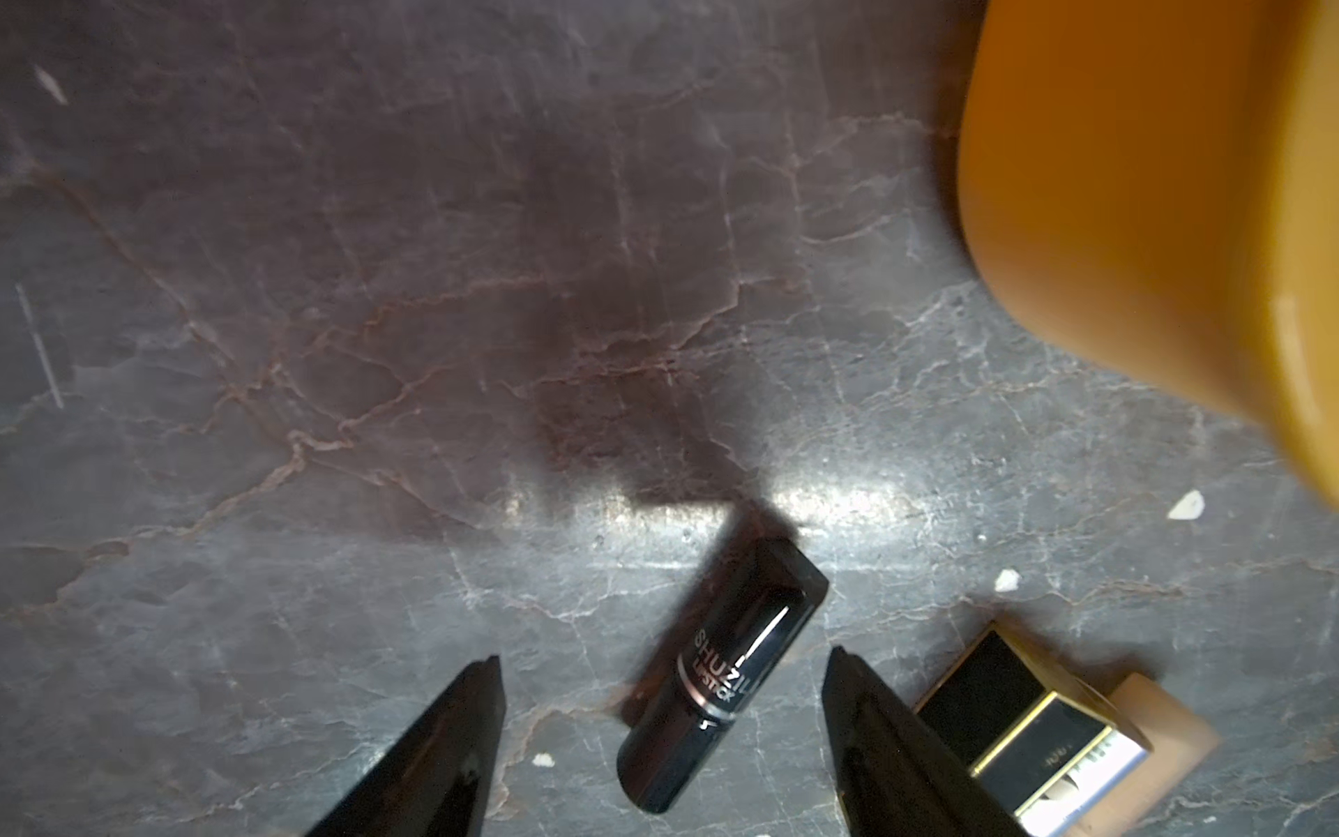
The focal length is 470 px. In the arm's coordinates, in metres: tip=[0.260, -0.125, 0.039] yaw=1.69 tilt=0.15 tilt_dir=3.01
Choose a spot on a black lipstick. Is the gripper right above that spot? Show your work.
Black lipstick: pixel (774, 594)
Where the gripper would land: (660, 578)
Error right in the image: about 0.025 m
Error up in the image: about 0.009 m, ignoring height (the point only appears below the landing spot because of the viewpoint)
Image right, in the arm's axes = (cos(yaw), sin(yaw)) = (cos(1.69), sin(1.69)) = (-0.119, 0.993)
Image up, in the arm's axes = (-sin(yaw), cos(yaw)) = (-0.993, -0.119)
Move = error right * image right + error up * image up = 0.025 * (-0.119, 0.993) + 0.009 * (-0.993, -0.119) = (-0.012, 0.024) m
New position = tip + move = (0.260, -0.125) + (-0.012, 0.024) = (0.248, -0.101) m
Distance to move = sqrt((-0.012)^2 + 0.024^2) = 0.027 m
Lined up (within 0.02 m)? 0.027 >= 0.02, so no
